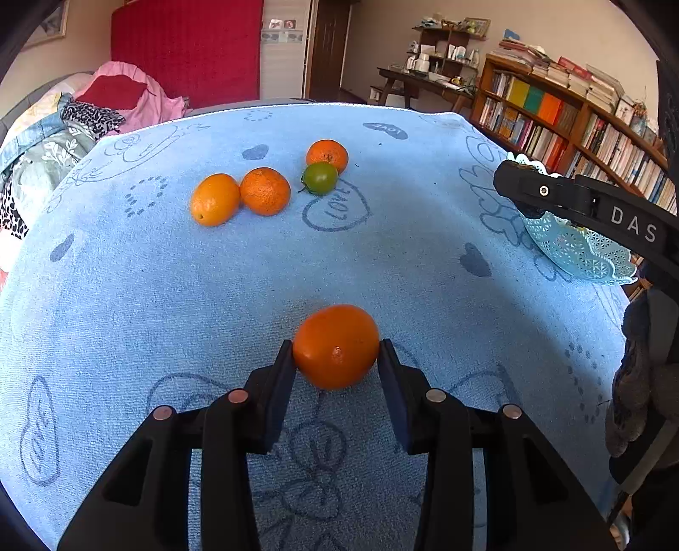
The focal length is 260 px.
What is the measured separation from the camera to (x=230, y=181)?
17.3 cm

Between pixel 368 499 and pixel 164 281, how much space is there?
17.3 cm

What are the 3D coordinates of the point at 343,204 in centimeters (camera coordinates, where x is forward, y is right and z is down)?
(21.8, 0.5, -6.5)

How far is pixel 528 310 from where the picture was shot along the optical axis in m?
0.172

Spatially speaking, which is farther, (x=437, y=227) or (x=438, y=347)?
(x=437, y=227)

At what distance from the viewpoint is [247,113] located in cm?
36.4

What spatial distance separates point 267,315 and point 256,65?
3091 mm

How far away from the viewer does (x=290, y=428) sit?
0.358ft

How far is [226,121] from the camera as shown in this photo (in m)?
0.328

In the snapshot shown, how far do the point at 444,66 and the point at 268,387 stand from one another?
2.556m

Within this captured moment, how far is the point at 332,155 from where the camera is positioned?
0.719 ft

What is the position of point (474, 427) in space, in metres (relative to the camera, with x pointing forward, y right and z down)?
(0.062, 0.041, 0.045)

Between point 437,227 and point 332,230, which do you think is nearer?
point 332,230

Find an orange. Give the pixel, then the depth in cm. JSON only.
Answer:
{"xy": [335, 339], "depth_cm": 10.1}

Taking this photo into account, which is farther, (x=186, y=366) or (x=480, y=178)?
(x=480, y=178)

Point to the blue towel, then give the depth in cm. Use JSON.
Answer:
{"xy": [382, 263], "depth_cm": 18.1}

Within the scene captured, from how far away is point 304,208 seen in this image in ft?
0.680

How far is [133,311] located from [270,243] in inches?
4.19

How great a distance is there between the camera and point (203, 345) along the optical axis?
0.413 ft

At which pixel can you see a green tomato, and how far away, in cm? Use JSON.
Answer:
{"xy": [320, 178], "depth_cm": 20.6}

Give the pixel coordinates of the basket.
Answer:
[573, 254]
